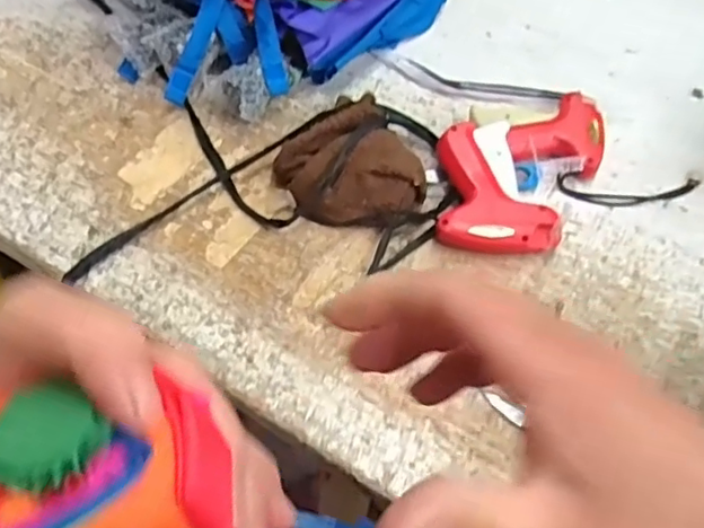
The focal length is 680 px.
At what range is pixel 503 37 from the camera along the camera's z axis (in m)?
0.76

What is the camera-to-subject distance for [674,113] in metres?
0.70

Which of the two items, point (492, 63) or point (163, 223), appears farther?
point (492, 63)

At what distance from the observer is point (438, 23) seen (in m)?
0.78

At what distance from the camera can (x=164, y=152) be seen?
2.084 ft

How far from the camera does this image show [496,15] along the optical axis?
2.588ft

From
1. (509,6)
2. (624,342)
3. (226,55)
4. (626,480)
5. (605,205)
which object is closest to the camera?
(626,480)

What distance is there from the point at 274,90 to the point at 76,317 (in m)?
0.53

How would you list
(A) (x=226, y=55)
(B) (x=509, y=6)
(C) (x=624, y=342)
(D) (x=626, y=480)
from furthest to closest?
(B) (x=509, y=6), (A) (x=226, y=55), (C) (x=624, y=342), (D) (x=626, y=480)

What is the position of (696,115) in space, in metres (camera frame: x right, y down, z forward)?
(0.352, -0.152, 0.698)

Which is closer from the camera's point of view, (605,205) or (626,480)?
(626,480)

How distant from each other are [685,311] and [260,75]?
42.4cm

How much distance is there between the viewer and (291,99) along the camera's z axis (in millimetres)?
686

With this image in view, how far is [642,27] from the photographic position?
79.4cm

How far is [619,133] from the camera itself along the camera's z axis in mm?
675

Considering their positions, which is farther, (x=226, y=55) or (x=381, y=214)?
(x=226, y=55)

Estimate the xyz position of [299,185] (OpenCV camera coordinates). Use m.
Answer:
(-0.045, -0.067, 0.582)

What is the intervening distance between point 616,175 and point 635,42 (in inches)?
9.04

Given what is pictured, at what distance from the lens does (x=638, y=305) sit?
1.796 feet

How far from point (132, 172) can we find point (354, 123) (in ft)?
0.67

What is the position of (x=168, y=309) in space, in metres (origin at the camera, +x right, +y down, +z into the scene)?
(-0.141, 0.035, 0.526)

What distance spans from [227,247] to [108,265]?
0.310 ft

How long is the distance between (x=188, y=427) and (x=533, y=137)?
0.55 metres
